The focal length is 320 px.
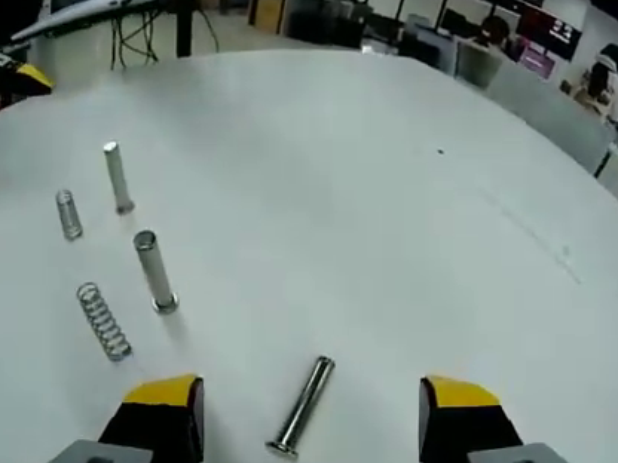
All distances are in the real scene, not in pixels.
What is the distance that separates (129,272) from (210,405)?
10.3cm

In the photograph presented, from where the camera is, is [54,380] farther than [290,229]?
No

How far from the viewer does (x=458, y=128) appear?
50.2 centimetres

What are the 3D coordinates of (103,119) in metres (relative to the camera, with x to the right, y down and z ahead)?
(-0.263, -0.149, 0.328)

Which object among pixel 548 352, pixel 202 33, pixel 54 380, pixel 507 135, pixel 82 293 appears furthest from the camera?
pixel 202 33

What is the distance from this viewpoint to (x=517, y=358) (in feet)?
0.602

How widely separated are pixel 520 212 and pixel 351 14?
17.038 feet

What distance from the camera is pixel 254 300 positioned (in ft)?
0.614

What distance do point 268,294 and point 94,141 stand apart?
27.8cm

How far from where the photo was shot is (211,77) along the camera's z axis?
0.467 meters

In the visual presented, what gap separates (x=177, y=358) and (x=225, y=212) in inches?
4.76

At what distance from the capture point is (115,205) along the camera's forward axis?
22.4 cm

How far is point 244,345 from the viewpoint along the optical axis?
164 mm

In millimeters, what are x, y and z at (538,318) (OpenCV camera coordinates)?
(201, 72, 215)

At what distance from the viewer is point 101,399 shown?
0.121m

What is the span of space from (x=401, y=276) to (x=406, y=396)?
9.1 centimetres

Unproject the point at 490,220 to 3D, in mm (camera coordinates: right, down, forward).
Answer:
(198, -14, 304)

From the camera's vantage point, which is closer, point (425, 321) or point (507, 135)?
point (425, 321)

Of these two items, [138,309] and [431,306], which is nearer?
[138,309]

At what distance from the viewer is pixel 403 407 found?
0.496 feet

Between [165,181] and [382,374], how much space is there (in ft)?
0.749

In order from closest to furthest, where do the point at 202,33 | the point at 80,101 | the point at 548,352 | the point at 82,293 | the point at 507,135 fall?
the point at 82,293 → the point at 548,352 → the point at 80,101 → the point at 507,135 → the point at 202,33

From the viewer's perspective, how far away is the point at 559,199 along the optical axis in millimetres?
411
